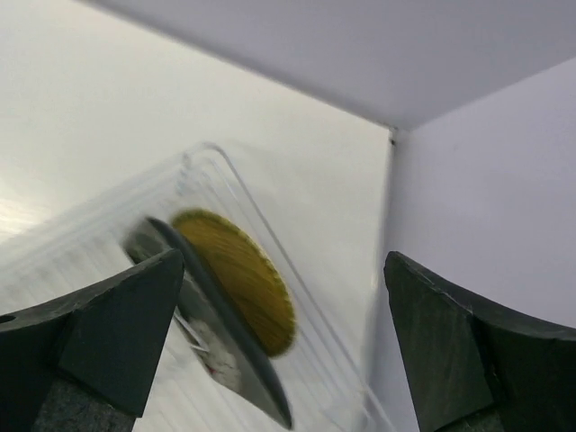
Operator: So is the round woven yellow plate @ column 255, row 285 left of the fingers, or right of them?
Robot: left
